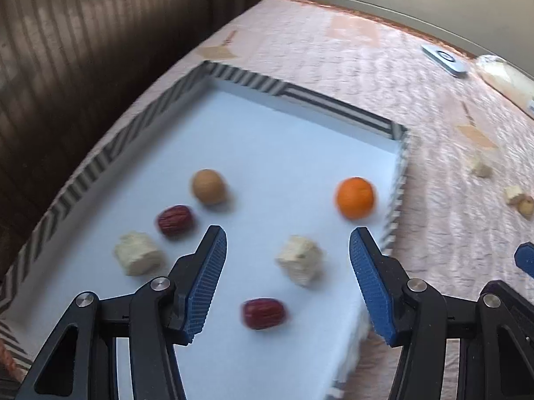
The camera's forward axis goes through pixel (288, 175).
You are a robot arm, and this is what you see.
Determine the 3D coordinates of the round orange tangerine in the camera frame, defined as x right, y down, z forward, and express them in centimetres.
(5.0, 2.2, 19.2)

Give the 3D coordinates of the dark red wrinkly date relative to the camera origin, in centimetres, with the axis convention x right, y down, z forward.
(-7.6, 3.7, 17.6)

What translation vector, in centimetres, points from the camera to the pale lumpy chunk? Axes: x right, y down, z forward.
(-9.0, 5.2, 14.1)

